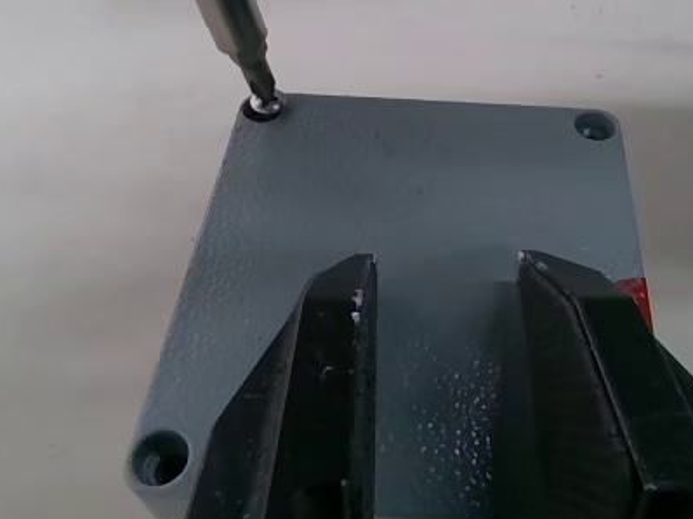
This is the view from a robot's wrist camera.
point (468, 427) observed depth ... 9.1 cm
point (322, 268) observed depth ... 10.7 cm
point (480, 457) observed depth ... 8.8 cm
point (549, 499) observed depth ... 8.3 cm
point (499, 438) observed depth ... 9.0 cm
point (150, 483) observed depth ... 9.3 cm
